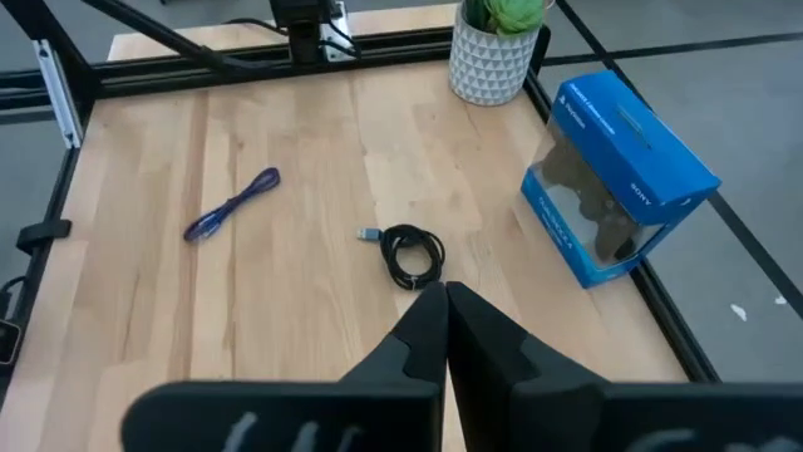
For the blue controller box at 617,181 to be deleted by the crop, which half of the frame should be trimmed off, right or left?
Right
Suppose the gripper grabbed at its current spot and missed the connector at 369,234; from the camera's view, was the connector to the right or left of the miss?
Left
